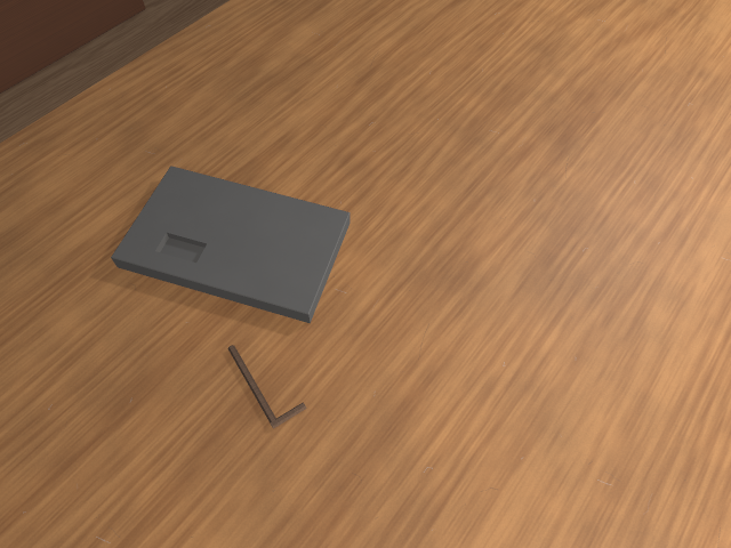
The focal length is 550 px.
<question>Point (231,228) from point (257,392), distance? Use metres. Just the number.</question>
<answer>0.102</answer>
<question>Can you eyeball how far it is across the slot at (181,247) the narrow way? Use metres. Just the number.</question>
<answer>0.014</answer>
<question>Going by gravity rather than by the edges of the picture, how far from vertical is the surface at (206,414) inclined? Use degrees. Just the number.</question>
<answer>90</answer>
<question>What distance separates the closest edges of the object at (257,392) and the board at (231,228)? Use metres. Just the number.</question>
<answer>0.026</answer>
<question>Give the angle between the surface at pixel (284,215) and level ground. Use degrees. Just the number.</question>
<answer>0</answer>
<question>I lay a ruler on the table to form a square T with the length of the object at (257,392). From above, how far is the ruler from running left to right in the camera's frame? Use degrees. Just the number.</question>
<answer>36</answer>
